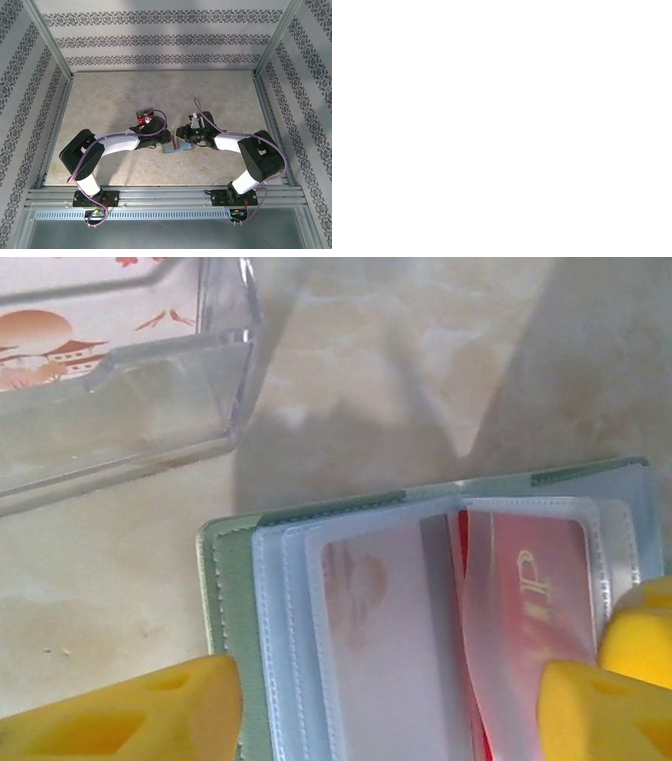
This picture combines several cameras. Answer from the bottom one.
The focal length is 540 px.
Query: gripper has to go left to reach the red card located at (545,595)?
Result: no
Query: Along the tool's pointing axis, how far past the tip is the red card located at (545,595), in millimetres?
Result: 34
